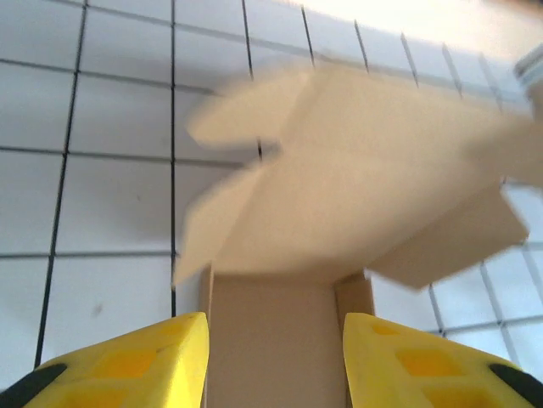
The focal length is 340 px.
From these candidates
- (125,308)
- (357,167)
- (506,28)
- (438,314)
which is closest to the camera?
(357,167)

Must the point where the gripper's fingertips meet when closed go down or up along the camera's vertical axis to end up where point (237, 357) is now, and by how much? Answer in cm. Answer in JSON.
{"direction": "down", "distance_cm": 10.2}

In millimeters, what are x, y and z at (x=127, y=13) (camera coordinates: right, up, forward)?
(-176, 237, 410)

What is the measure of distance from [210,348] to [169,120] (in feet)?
0.79

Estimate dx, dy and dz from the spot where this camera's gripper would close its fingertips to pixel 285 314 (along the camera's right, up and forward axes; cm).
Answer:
(1.4, -7.3, 23.8)

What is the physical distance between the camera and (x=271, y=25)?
492mm

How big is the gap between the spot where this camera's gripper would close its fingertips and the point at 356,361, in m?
0.02

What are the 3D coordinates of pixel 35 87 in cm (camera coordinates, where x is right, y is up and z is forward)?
(-23.6, 11.8, 33.4)

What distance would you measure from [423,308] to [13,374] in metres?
0.40

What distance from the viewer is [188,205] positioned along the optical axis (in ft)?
1.12

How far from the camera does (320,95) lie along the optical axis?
13.5 centimetres

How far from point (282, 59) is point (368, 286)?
1.088 feet

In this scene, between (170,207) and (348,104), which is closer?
(348,104)

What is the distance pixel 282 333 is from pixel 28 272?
0.744 ft

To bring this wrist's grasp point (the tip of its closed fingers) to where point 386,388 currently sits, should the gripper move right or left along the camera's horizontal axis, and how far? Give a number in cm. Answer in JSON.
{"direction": "right", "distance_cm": 2.0}

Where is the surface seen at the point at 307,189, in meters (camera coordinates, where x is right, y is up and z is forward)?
(0.022, 0.009, 0.197)

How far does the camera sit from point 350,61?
524mm

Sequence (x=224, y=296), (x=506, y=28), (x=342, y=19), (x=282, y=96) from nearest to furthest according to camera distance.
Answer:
(x=282, y=96)
(x=224, y=296)
(x=342, y=19)
(x=506, y=28)

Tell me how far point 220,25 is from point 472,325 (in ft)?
1.66

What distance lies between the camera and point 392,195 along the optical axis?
0.691ft

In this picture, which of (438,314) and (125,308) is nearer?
(125,308)

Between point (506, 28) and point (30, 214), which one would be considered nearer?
point (30, 214)

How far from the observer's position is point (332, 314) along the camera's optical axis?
34.9 cm

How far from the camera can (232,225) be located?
0.722ft

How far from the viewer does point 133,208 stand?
32.2 centimetres

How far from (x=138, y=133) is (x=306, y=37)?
30.7 centimetres

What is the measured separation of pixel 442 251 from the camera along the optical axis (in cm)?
25.5
